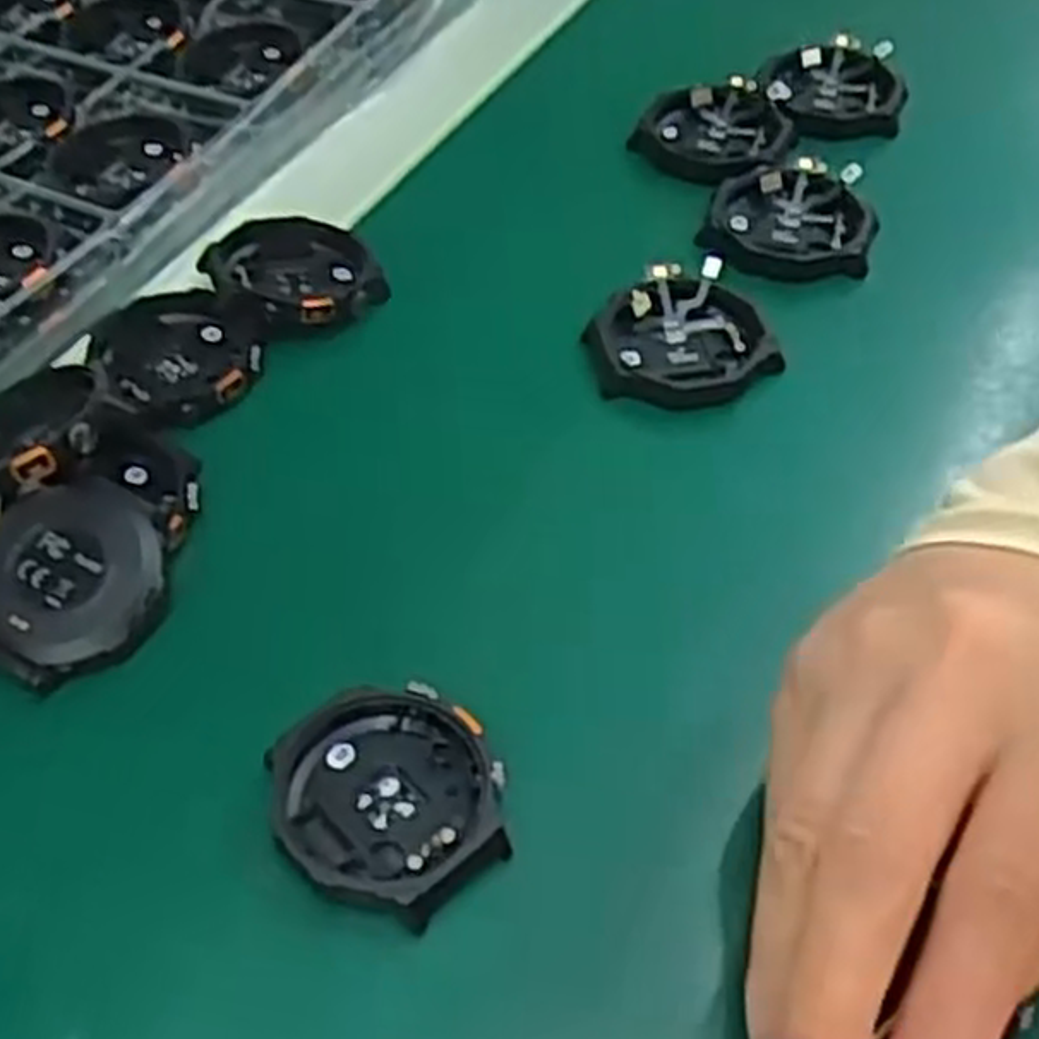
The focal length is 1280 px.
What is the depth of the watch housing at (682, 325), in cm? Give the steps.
Endpoints: (580, 339), (776, 339)
Physical span ≈ 5.8 cm
Apparent span = 776 - 580 = 196 px
Depth = focal length × physical span / apparent span = 1280 × 5.8 / 196 = 37.9 cm
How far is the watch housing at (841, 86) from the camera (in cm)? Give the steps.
Endpoints: (759, 86), (906, 86)
Physical span ≈ 5.3 cm
Apparent span = 906 - 759 = 147 px
Depth = focal length × physical span / apparent span = 1280 × 5.3 / 147 = 46.1 cm
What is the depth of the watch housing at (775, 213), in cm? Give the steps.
Endpoints: (701, 223), (879, 222)
Physical span ≈ 5.7 cm
Apparent span = √((879 - 701)² + (223 - 222)²) = 178 px
Depth = focal length × physical span / apparent span = 1280 × 5.7 / 178 = 41.0 cm
